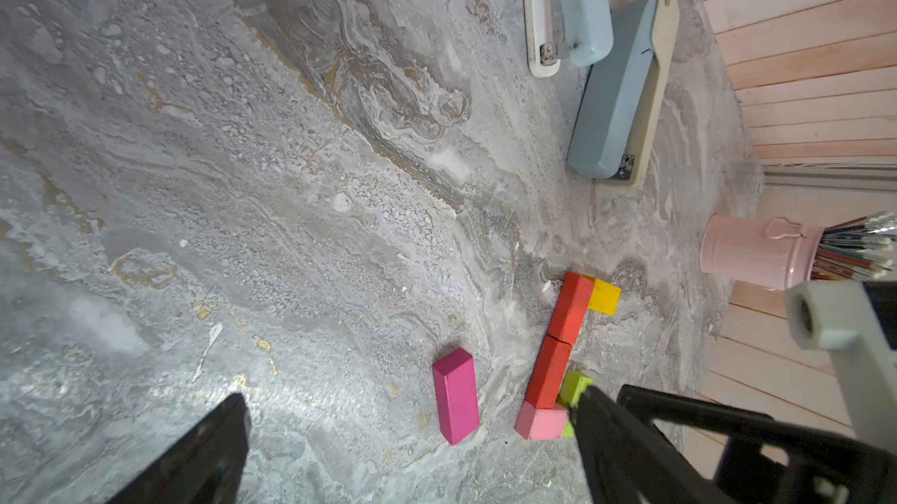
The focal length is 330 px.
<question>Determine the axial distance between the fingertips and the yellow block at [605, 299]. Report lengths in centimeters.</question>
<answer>20.1 centimeters</answer>
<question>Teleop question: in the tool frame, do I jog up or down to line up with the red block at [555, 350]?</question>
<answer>down</answer>
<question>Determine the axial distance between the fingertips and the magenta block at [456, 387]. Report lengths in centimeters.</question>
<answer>9.7 centimeters</answer>
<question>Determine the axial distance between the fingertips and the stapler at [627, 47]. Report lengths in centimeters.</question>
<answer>23.1 centimeters</answer>
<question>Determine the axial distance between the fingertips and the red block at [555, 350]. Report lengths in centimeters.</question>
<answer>15.4 centimeters</answer>
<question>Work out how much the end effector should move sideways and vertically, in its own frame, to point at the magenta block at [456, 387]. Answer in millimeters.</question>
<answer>31 millimeters right; 123 millimeters down</answer>
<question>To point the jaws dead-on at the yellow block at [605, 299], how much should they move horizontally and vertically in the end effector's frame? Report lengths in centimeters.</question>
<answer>19.3 centimeters right; 13.5 centimeters down</answer>
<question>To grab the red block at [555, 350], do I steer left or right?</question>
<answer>right</answer>
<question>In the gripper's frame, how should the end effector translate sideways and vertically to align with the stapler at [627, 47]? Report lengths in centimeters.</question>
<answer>17.2 centimeters right; 7.9 centimeters up</answer>
